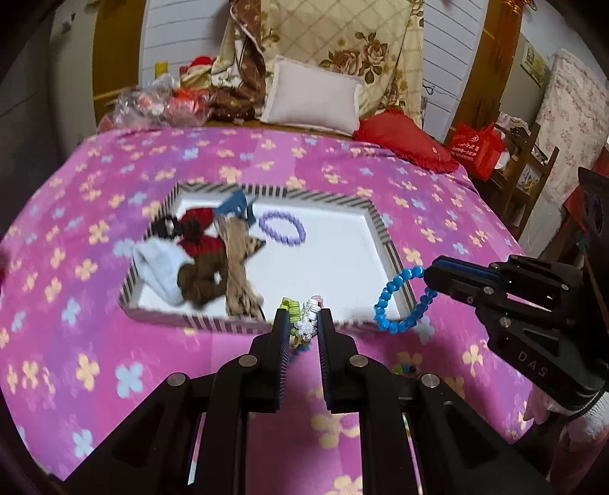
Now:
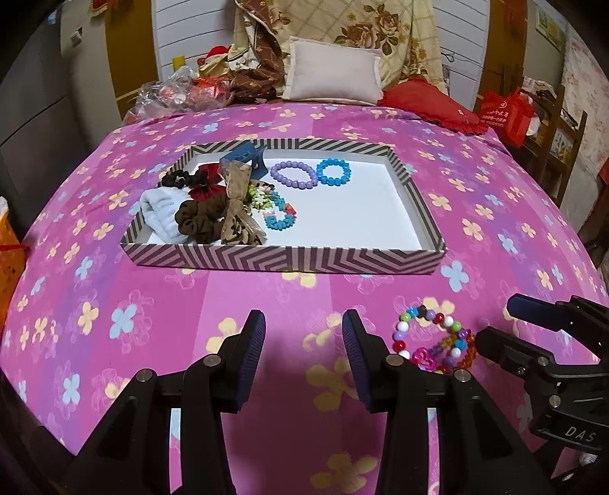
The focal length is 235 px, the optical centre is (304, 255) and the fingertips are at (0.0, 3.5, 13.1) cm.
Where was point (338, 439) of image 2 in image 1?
[339, 467]
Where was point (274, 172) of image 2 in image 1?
[262, 222]
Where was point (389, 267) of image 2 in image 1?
[367, 337]
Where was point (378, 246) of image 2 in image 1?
[358, 318]
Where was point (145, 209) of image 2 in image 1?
[138, 260]
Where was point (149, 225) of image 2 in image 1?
[142, 278]
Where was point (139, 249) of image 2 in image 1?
[141, 311]
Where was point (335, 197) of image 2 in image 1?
[320, 254]
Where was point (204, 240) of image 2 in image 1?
[205, 302]
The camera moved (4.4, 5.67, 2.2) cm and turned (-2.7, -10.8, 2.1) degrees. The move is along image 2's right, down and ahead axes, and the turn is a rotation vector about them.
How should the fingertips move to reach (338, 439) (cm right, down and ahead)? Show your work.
Same point in image 1: (339, 467)
Lens distortion: too large to triangulate
Depth ≈ 12.7 cm
Right of the camera ≈ 2.4 cm
Down from the camera ≈ 13.0 cm
Offset = (right, down, depth) − fingertips = (2.4, 13.0, 12.7) − (0.0, 3.5, 13.1) = (2.4, 9.5, -0.4) cm
Between the fingers? no
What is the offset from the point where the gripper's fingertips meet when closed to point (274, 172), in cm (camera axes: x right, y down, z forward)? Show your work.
Same point in image 1: (262, 222)
Lens distortion: too large to triangulate
Depth ≈ 31.6 cm
Right of the camera ≈ -4.3 cm
Down from the camera ≈ -11.9 cm
Offset = (right, down, depth) − fingertips = (-4.3, -11.9, 31.6) − (0.0, 3.5, 13.1) = (-4.3, -15.4, 18.5) cm
Between the fingers? no
